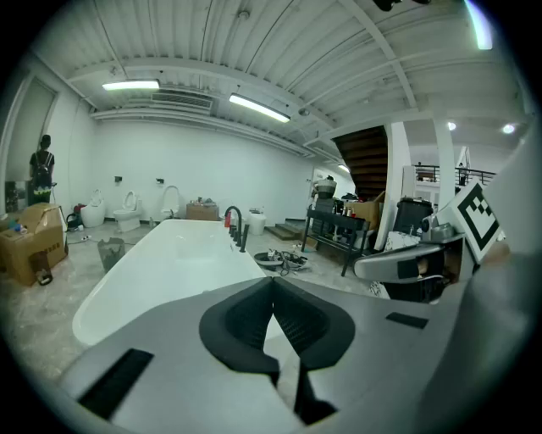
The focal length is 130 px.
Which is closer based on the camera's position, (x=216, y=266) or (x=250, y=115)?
(x=216, y=266)

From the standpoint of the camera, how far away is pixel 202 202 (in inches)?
108.97

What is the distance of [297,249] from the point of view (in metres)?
2.953

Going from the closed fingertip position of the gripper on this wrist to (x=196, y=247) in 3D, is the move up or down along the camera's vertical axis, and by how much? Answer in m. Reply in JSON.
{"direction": "down", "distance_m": 0.388}

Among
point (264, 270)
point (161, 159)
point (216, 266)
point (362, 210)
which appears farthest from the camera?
point (161, 159)

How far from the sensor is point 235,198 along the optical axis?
379.4 cm

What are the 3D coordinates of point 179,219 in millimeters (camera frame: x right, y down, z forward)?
(-1215, 76, 1464)

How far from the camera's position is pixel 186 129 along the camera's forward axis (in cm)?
279.3

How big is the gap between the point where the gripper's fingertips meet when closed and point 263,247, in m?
2.779

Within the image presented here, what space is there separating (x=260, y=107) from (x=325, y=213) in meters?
2.541

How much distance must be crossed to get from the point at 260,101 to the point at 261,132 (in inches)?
37.46

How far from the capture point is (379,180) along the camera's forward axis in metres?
3.399

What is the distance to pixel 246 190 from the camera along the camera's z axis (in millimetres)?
3916

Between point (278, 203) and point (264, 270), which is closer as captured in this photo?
point (264, 270)

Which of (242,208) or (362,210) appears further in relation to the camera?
(242,208)

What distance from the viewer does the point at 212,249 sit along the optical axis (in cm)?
164.2

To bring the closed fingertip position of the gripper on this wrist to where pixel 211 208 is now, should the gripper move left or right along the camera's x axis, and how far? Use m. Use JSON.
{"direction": "left", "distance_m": 1.372}

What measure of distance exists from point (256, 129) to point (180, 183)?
2.587m

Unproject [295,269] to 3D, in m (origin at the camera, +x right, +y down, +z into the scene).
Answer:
(0.396, 0.928, 2.009)

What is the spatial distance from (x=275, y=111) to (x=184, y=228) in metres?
2.788

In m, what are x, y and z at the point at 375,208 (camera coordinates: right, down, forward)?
(2.067, -0.104, 2.157)

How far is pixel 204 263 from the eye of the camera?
1.506 m

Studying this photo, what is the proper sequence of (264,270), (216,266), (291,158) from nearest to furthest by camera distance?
(216,266)
(264,270)
(291,158)

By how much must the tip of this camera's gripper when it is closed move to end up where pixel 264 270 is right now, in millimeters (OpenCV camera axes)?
(-124, 834, 1794)

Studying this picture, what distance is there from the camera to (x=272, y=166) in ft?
13.731

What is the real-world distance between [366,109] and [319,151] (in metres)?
2.202

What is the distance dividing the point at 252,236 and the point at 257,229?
31.9 cm
